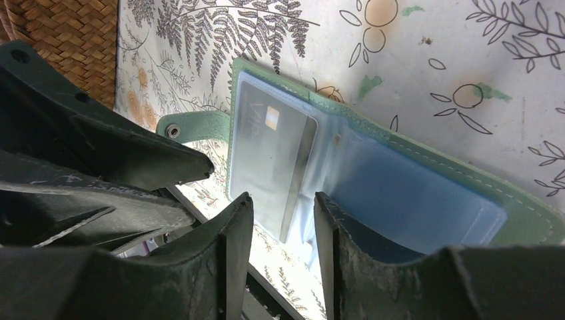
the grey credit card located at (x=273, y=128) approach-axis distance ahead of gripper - 32 mm
